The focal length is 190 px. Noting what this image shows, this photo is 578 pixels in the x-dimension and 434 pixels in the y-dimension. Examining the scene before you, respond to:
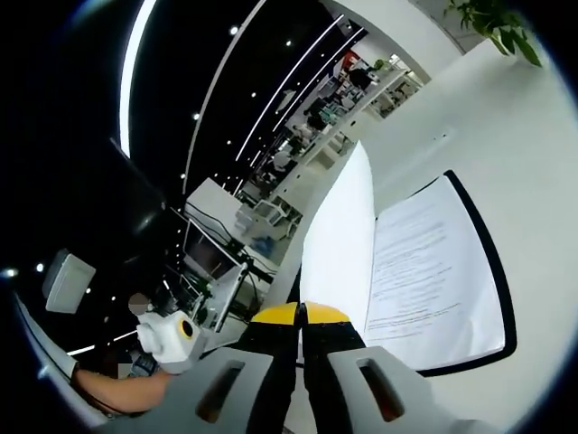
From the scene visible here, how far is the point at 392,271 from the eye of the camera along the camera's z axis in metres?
0.255

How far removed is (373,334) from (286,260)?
1.771 ft

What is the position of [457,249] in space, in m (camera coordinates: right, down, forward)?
(0.203, 0.035, 0.176)

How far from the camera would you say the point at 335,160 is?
11.048 ft

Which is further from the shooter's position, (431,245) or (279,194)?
(279,194)

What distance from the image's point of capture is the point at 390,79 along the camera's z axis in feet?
5.535

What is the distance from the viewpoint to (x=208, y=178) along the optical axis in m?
4.694

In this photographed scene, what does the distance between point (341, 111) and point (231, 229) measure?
3.732m

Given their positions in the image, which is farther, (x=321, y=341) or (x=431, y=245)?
(x=431, y=245)

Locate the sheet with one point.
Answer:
(348,235)

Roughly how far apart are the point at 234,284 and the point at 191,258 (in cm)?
37.0

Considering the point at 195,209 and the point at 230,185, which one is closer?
the point at 195,209

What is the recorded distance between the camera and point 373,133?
0.839 m

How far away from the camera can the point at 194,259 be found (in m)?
0.791

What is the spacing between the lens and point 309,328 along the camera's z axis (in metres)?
0.081

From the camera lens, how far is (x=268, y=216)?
11.582ft

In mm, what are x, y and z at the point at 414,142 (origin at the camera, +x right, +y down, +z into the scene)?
(339, -226, 437)

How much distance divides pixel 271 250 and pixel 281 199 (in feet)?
3.786
